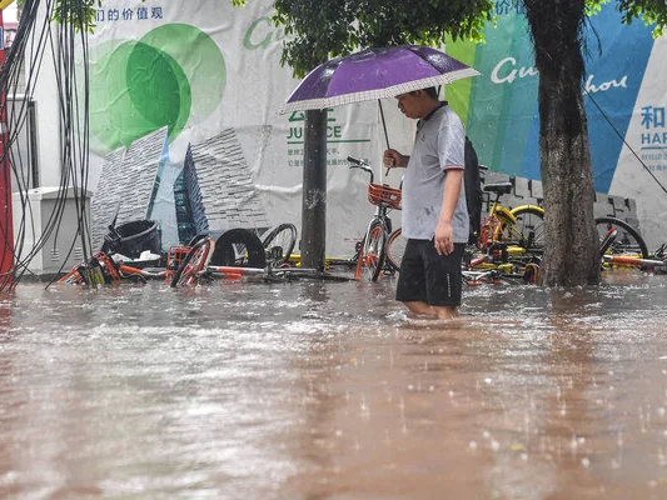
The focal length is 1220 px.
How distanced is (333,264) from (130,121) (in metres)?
3.48

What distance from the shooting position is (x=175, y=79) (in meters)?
16.0

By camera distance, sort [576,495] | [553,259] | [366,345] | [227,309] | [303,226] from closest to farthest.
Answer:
[576,495] → [366,345] → [227,309] → [553,259] → [303,226]

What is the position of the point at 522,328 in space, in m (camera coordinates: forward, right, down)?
(7.51, 1.16, 0.48)

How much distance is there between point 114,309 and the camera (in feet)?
31.6

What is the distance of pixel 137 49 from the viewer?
16.1 m

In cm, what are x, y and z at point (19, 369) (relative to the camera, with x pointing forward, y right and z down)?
(589, -152, 58)

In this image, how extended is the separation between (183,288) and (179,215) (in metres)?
3.73

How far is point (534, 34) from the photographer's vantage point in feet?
38.1

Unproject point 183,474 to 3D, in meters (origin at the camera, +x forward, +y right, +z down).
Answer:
(3.63, -0.45, 0.67)

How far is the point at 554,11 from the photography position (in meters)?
11.4

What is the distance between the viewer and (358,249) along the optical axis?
14196mm

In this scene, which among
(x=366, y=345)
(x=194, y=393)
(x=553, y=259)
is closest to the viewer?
(x=194, y=393)

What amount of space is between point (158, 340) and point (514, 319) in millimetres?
2534

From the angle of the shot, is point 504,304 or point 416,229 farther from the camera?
point 504,304

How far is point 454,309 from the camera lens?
7.32 meters

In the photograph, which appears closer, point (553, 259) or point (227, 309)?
point (227, 309)

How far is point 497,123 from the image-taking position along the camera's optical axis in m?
14.7

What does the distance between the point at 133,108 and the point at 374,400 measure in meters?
12.1

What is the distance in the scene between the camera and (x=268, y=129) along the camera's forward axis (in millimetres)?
15662

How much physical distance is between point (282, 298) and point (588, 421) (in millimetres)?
6555

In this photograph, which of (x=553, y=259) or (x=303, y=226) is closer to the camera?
(x=553, y=259)

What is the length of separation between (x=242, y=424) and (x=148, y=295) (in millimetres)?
7156
